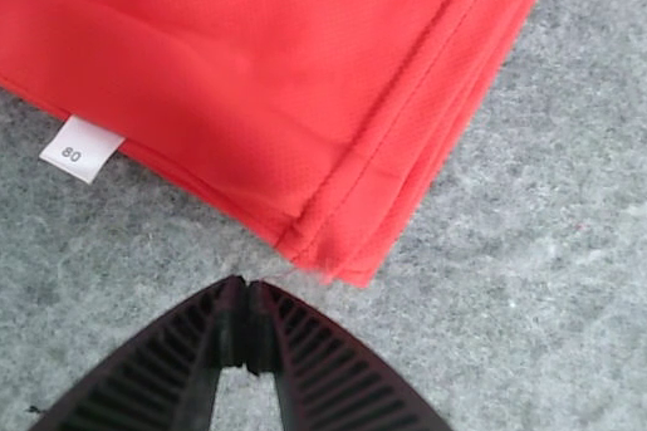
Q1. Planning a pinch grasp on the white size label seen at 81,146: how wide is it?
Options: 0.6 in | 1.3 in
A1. 0.6 in

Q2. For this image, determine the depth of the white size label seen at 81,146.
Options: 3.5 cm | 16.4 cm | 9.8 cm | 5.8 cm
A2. 16.4 cm

